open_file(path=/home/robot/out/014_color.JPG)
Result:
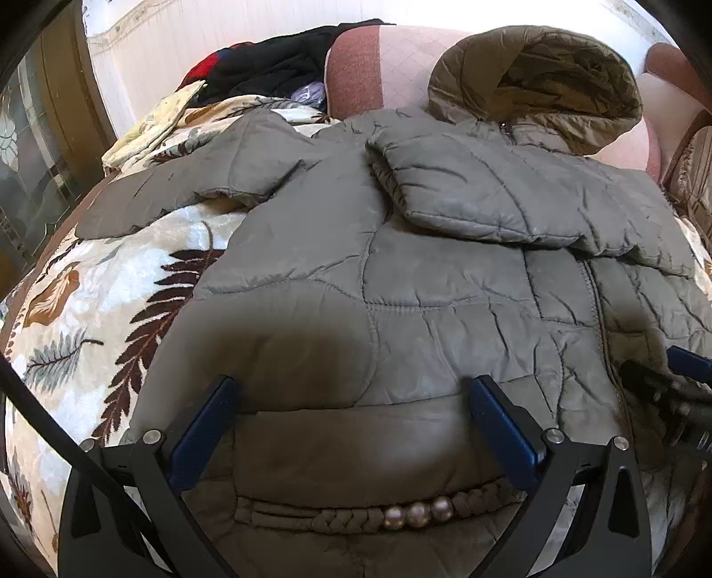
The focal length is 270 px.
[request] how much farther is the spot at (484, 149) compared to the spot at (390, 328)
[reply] 3.0 cm.
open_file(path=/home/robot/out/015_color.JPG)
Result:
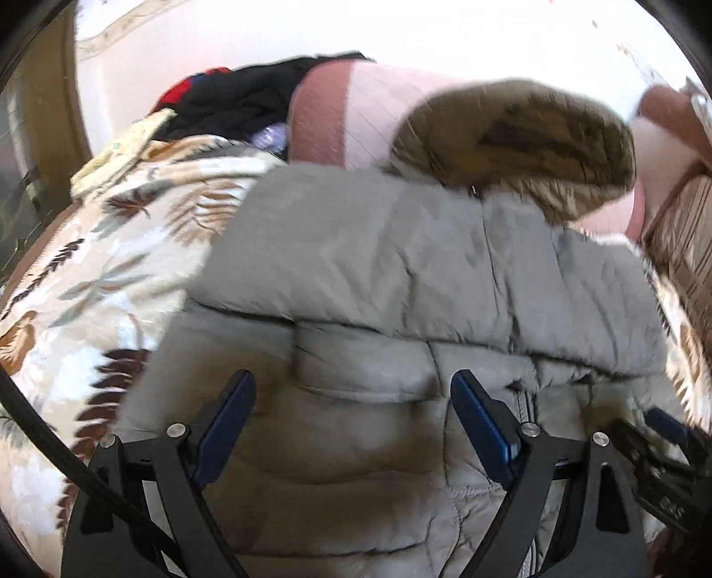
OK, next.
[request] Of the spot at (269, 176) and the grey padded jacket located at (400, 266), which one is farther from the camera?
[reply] The spot at (269, 176).
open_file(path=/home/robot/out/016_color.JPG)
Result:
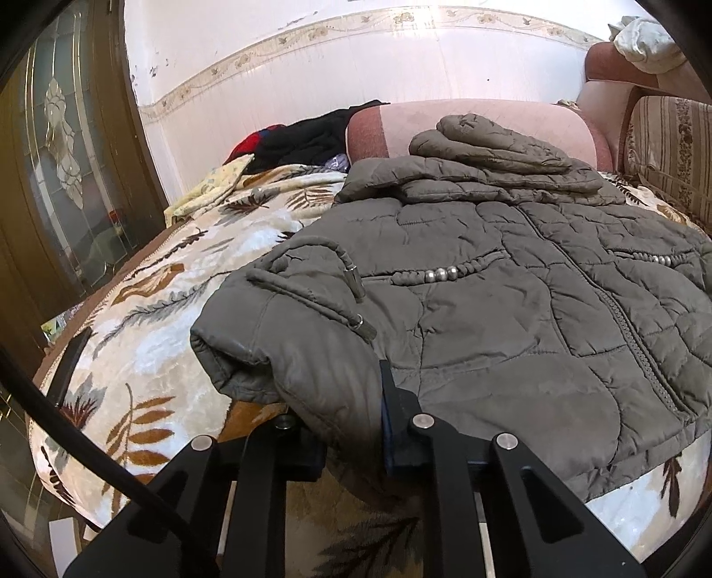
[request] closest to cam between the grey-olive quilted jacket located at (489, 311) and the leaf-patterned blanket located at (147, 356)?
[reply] The grey-olive quilted jacket.
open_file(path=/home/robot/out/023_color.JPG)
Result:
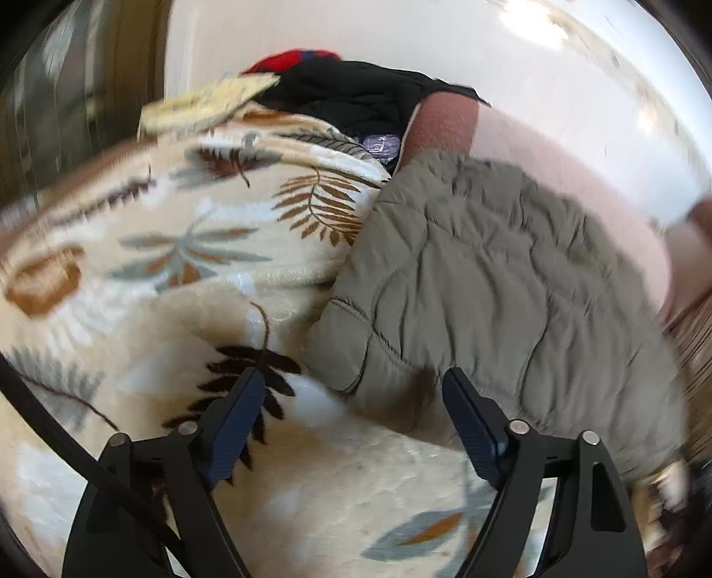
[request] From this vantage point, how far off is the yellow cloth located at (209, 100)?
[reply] 40.4 cm.
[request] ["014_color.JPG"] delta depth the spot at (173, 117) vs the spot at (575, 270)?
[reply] 26.1 cm.
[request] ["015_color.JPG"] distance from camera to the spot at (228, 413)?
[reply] 8.3 cm.
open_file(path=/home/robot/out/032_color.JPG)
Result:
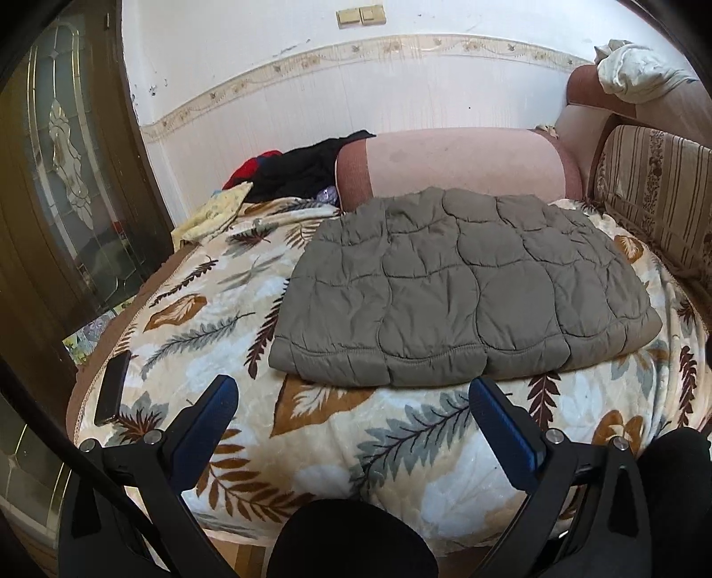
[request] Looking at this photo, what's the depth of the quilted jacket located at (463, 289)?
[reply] 27.1 cm.
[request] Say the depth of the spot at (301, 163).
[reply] 83.8 cm.
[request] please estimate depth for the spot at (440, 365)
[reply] 24.6 cm.
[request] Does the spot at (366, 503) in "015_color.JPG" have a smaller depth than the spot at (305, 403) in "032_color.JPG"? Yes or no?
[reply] Yes.
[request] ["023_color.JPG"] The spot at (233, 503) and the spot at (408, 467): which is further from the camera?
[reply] The spot at (408, 467).
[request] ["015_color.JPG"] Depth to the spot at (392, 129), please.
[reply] 34.7 cm.
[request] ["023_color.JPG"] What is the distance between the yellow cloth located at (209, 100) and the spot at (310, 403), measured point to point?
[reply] 60.6 cm.
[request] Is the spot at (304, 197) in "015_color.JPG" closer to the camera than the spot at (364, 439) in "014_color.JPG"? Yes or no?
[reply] No.
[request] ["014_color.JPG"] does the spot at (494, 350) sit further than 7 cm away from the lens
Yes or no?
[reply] Yes.
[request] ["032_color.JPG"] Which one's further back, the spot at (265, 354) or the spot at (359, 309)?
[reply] The spot at (265, 354).
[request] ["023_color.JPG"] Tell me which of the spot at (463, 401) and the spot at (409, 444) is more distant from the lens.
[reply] The spot at (409, 444).
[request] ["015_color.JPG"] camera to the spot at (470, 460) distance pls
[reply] 12.0 cm.
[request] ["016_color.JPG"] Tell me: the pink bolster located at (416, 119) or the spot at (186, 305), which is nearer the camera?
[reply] The spot at (186, 305).
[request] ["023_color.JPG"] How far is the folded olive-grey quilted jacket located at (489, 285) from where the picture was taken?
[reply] 15.6 cm.
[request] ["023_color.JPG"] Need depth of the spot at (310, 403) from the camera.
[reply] 17.5 cm.
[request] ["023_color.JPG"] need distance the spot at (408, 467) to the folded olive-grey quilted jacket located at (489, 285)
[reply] 13.3 cm.
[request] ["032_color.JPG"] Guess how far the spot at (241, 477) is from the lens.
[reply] 23.3 cm.
